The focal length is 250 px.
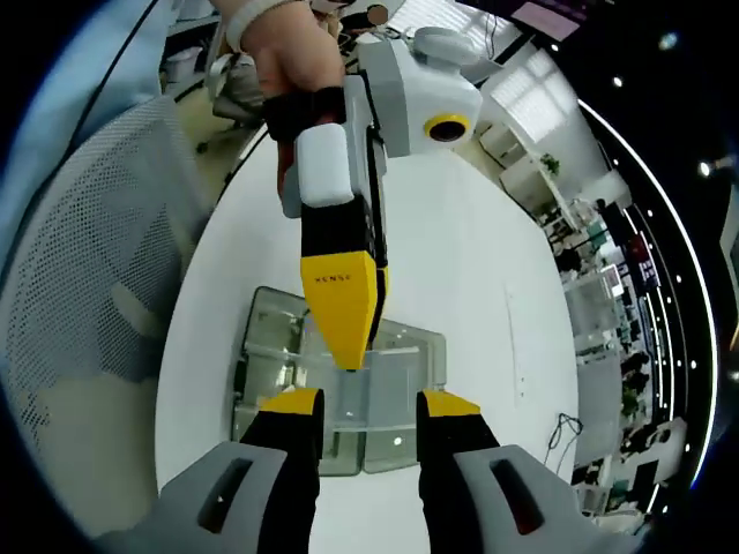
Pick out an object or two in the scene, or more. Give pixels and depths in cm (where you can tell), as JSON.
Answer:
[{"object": "divider", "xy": [387, 391]}, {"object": "box", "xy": [398, 339], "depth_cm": 28.3}]

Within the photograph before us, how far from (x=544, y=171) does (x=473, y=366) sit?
4.146 metres

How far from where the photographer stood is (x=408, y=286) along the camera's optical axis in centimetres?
36.1

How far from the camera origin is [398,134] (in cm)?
13.1

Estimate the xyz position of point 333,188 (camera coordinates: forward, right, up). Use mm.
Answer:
(84, -14, 34)

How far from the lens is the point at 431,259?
1.361ft

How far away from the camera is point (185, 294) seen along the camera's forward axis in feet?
0.659

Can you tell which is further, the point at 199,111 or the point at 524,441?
the point at 199,111

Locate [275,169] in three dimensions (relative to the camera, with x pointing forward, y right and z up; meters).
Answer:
(0.319, -0.143, 0.171)

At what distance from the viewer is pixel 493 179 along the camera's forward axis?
3.204 metres

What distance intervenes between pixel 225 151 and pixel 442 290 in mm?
1458

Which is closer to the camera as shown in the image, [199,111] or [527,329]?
[527,329]

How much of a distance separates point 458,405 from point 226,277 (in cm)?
24.8

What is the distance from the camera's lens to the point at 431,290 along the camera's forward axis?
38.5 centimetres

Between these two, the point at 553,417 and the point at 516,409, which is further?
the point at 553,417

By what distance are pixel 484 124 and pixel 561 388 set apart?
4984mm

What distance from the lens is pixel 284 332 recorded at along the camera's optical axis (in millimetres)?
246

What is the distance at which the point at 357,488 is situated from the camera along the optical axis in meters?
0.207
